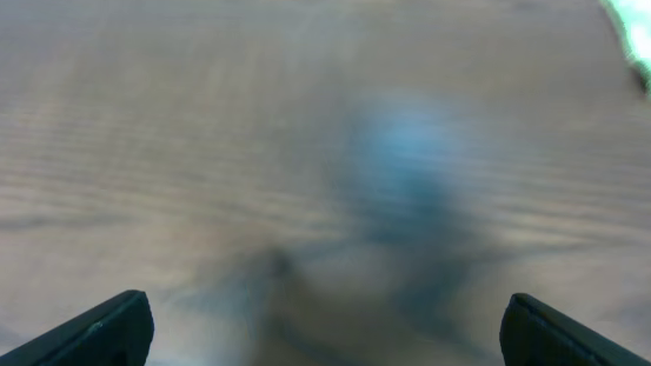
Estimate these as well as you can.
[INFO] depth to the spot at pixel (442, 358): 17.6 cm
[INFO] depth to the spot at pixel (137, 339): 9.1 cm
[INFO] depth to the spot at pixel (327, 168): 21.9 cm
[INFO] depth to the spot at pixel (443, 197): 21.1 cm
